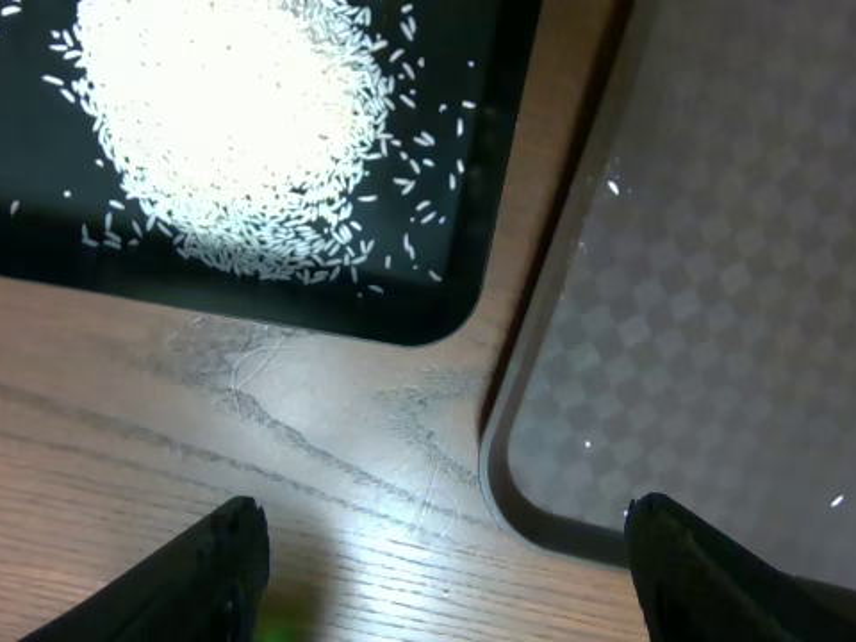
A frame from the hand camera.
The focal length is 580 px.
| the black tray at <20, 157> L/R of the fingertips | Left. |
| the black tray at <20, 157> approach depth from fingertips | 0.154 meters. |
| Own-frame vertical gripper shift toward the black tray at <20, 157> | Up. |
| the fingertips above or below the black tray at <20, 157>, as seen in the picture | Below. |
